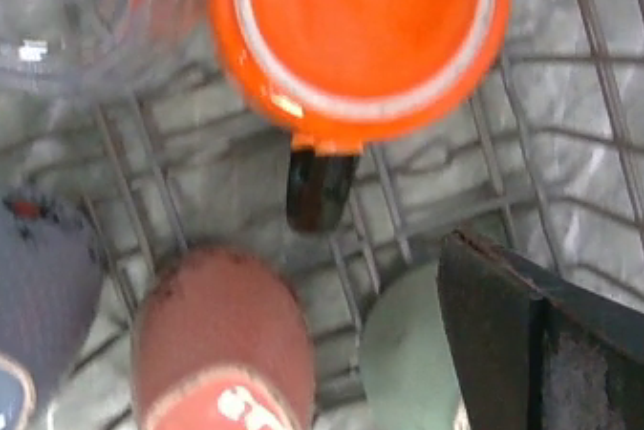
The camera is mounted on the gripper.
(1) Cutting away the image from the bottom up, is the grey-blue cup seen at (44, 243) gone before the mint green cup seen at (409, 381)?
A. no
B. yes
Solution: A
(2) To set a block down between the mint green cup seen at (409, 381) and the grey-blue cup seen at (44, 243) in the image, which side of the mint green cup seen at (409, 381) should it go on, left or right?
A. left
B. right
Solution: A
(3) If the arm was aimed at the mint green cup seen at (409, 381) but stopped at the grey-blue cup seen at (44, 243), on which side of its target did it miss, left or right?
A. left
B. right
Solution: A
(4) Pulling a blind down over this picture from the top, which disappears first: the mint green cup seen at (409, 381) or the grey-blue cup seen at (44, 243)?
A. the mint green cup
B. the grey-blue cup
Solution: B
